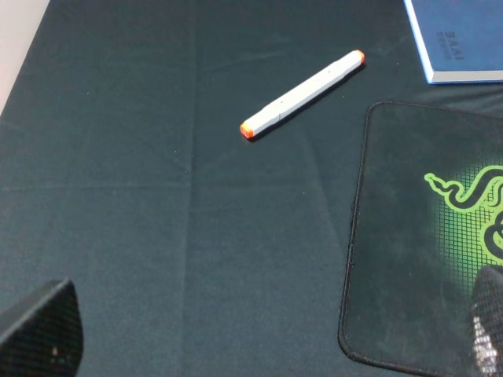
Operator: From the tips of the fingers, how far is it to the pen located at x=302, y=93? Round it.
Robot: about 35 centimeters
